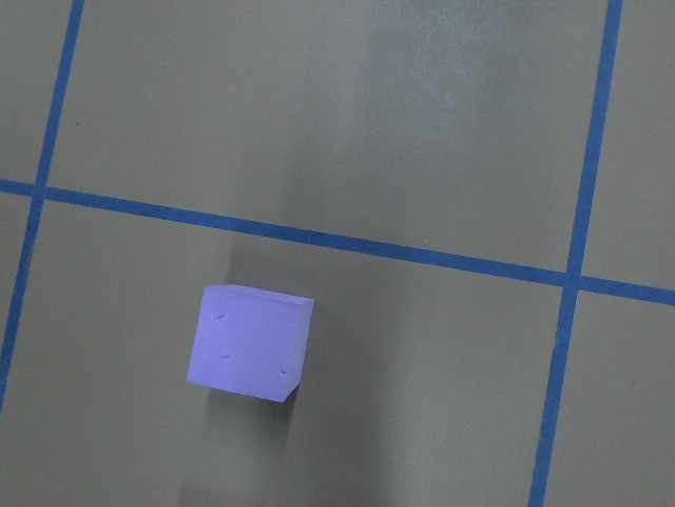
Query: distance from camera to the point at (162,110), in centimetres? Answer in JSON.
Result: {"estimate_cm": 37.0}
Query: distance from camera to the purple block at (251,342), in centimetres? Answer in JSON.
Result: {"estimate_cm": 29.4}
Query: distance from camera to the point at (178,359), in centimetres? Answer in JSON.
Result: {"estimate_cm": 35.9}
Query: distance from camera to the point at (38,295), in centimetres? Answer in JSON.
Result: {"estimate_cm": 37.4}
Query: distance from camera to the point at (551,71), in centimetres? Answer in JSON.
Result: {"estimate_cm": 34.1}
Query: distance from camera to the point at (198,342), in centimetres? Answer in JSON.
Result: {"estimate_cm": 29.7}
